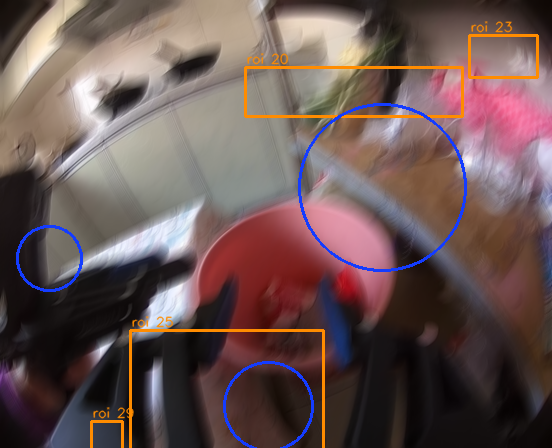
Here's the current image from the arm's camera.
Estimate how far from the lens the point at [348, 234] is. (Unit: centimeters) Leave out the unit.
28.2
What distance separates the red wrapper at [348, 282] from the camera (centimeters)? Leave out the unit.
31.0
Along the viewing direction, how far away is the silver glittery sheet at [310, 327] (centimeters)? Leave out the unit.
30.4
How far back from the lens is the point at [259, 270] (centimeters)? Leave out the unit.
33.6
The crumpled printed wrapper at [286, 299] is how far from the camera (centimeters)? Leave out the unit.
34.8
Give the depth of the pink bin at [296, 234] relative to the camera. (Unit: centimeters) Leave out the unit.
32.8
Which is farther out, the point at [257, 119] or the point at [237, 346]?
point at [257, 119]
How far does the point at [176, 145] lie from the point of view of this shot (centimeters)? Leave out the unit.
84.8
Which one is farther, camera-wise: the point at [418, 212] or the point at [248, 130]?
point at [248, 130]
